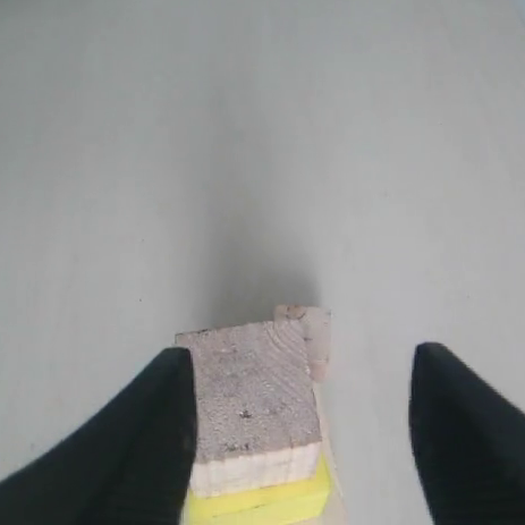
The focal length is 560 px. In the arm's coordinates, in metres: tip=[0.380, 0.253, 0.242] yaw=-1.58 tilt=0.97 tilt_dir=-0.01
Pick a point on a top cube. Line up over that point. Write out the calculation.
Top cube: at (251, 406)
Where the gripper would land: (292, 500)
Error right in the image ≈ -0.015 m
Error up in the image ≈ 0.021 m
Image right, in the arm's axes = (cos(yaw), sin(yaw)) = (cos(-1.58), sin(-1.58)) = (-0.009, -1.000)
Image up, in the arm's axes = (-sin(yaw), cos(yaw)) = (1.000, -0.009)
Move = error right × image right + error up × image up = -0.015 × (-0.009, -1.000) + 0.021 × (1.000, -0.009) = (0.021, 0.015) m
Target = tip + move = (0.380, 0.253) + (0.021, 0.015) = (0.401, 0.268) m
Length of the move = √(0.021² + 0.015²) = 0.026 m
Lined up to begin with (within 0.02 m)? 0.026 ≥ 0.02, so no
